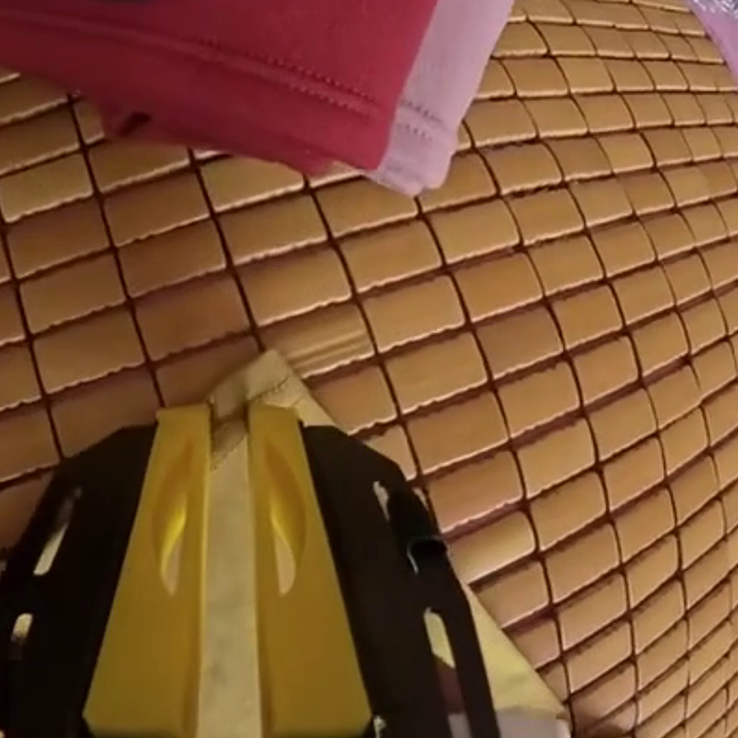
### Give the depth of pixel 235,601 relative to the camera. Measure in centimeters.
Estimated at 16.8 cm.

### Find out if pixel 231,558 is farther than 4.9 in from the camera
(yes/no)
Yes.

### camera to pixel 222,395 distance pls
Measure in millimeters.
It's about 170 mm away.

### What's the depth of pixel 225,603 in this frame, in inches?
It's about 6.6 in away.

